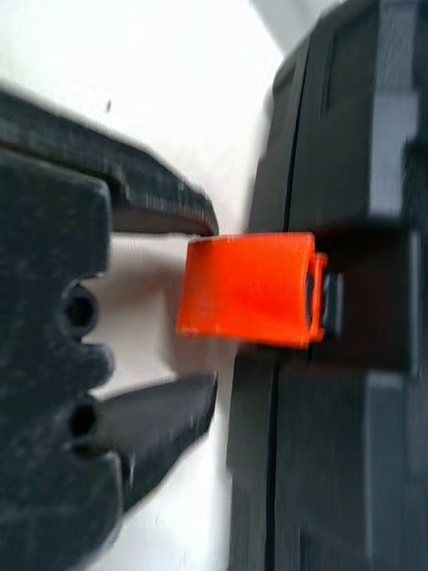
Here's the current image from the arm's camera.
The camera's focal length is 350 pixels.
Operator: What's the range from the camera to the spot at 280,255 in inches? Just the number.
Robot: 3.7
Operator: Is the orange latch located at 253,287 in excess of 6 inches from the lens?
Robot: no
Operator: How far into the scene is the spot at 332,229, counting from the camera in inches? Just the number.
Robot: 3.7
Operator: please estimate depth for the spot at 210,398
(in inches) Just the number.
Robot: 3.6
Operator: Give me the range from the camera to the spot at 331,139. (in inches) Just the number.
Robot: 4.0
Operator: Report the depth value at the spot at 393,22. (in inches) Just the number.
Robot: 3.8
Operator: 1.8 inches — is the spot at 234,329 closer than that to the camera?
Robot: no
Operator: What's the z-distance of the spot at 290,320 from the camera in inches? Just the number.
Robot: 3.4
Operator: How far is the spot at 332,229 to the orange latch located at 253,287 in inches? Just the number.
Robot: 1.0
